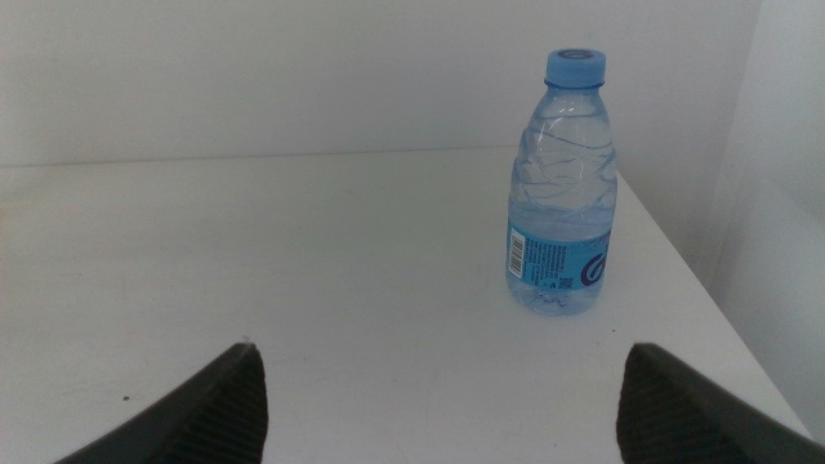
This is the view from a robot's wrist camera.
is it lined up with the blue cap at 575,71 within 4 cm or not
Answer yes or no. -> No.
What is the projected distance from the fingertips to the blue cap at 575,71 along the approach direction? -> Approximately 22.2 cm.
